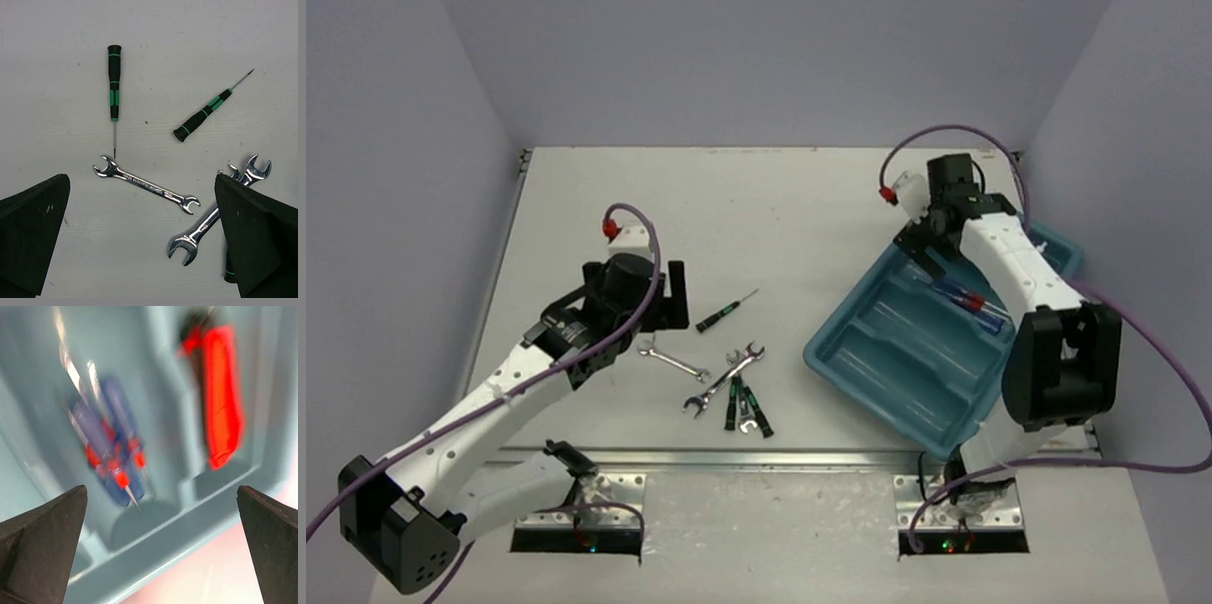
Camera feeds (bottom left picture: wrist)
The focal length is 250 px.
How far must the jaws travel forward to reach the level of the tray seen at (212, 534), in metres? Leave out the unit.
0.048
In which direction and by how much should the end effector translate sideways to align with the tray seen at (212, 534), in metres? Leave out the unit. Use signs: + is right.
0.061
